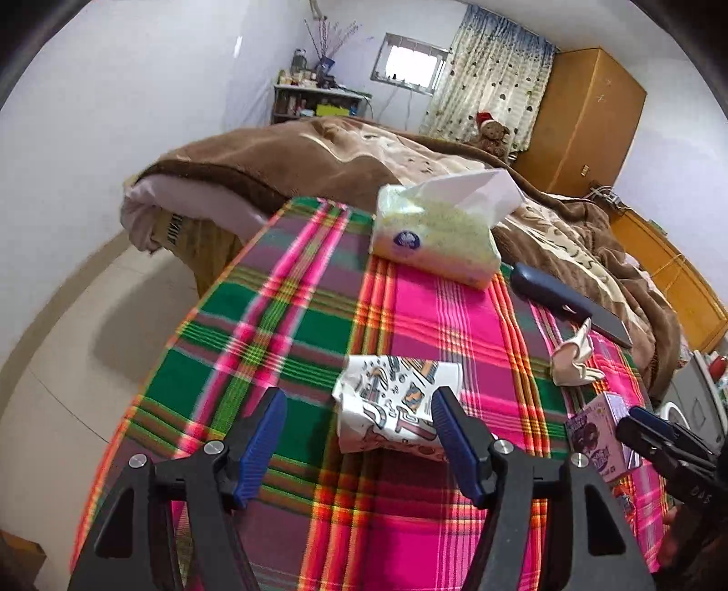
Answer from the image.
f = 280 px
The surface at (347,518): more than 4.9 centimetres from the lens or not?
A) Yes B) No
A)

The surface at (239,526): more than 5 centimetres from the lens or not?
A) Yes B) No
A)

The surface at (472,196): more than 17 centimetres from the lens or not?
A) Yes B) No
A)

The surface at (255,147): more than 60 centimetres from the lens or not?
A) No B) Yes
A)

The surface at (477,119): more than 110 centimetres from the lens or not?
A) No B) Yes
B)

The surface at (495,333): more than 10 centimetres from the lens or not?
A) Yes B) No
A)

